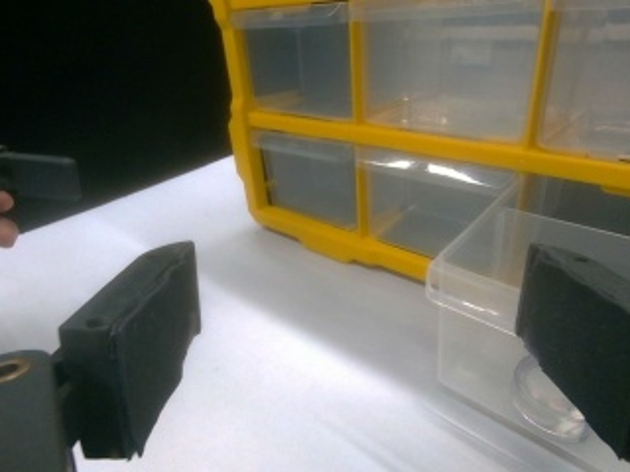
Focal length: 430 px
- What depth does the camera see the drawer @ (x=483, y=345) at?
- 0.189 meters, roughly.
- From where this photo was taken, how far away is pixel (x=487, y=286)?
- I'd estimate 0.164 meters.
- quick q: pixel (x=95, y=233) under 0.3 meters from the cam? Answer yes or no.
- no
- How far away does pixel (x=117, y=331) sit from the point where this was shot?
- About 0.064 meters.
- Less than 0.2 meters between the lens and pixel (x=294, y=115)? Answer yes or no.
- no
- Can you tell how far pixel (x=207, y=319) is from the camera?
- I'd estimate 0.322 meters.
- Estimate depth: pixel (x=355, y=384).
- I'd estimate 0.257 meters.
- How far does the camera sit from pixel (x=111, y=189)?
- About 0.552 meters.
